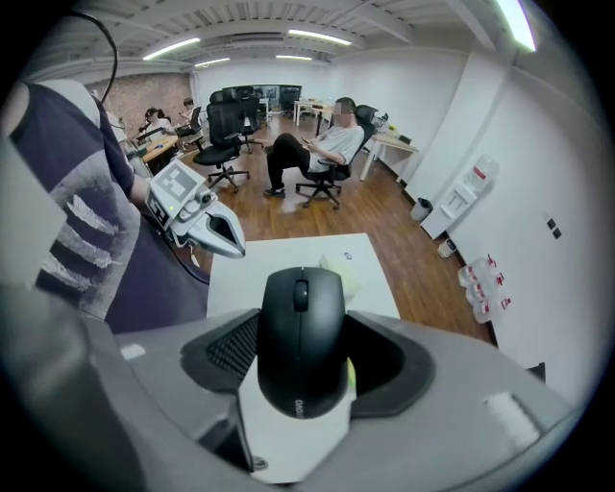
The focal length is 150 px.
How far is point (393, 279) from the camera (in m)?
1.347
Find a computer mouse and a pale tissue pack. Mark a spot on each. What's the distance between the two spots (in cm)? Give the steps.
Computer mouse: pixel (302, 354), depth ≈ 8.5 cm
Pale tissue pack: pixel (340, 263), depth ≈ 42.3 cm
Gap across the image ≈ 10.8 cm
Depth gap = 42.3 - 8.5 = 33.8 cm
Straight-line distance = sqrt(gap across the image^2 + depth gap^2) = sqrt(10.8^2 + 33.8^2) = 35.5 cm
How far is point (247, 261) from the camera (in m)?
0.485
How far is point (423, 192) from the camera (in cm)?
187.7
